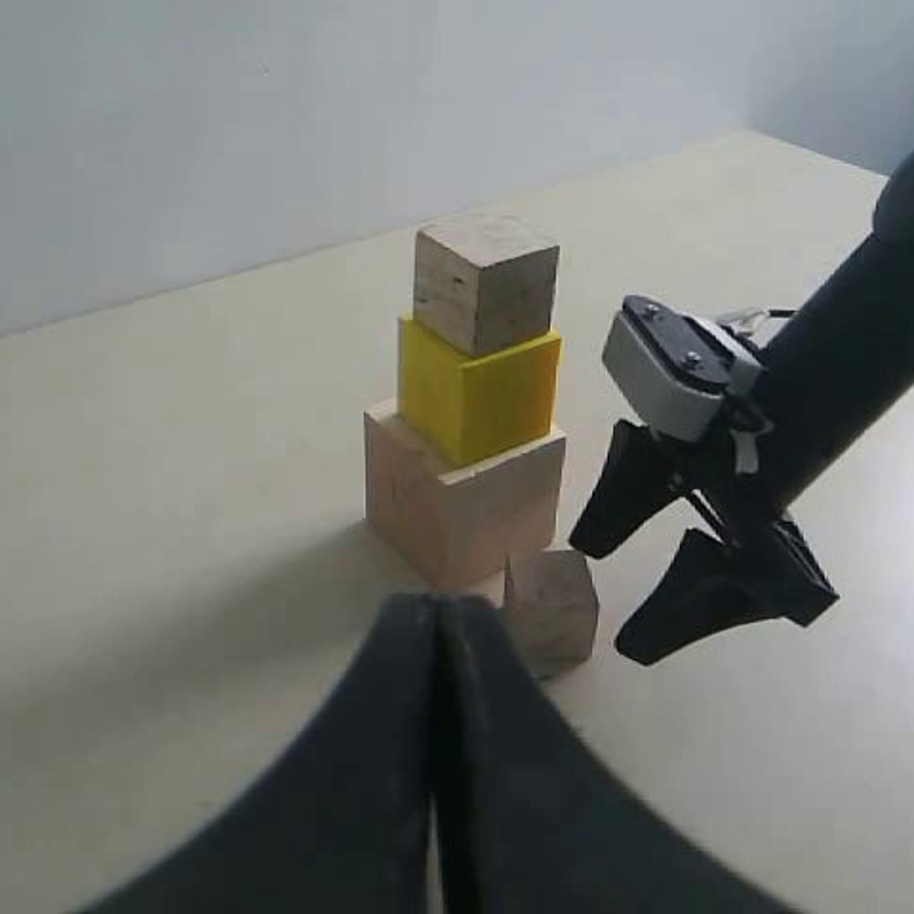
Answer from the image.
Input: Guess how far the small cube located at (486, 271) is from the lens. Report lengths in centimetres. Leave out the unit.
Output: 42.1
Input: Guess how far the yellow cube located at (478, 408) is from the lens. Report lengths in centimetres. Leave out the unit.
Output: 46.0
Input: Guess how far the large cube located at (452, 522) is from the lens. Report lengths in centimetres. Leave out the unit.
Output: 47.9
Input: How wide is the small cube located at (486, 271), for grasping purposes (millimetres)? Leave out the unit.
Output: 67
